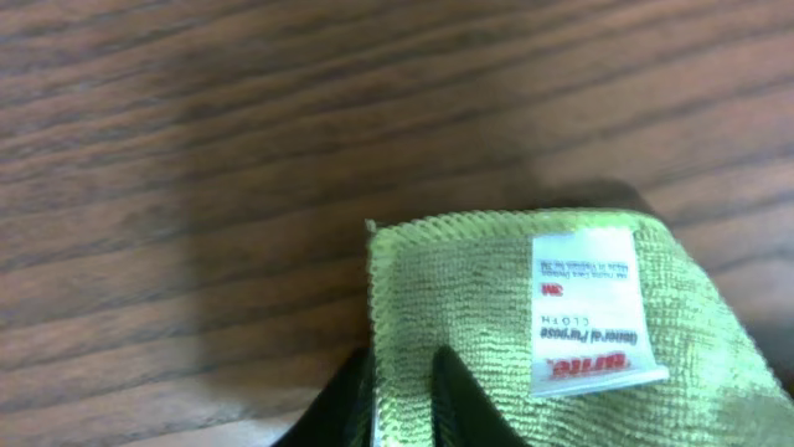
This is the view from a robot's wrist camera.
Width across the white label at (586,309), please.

roughly 2.5 centimetres

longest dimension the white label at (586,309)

roughly 3.7 centimetres

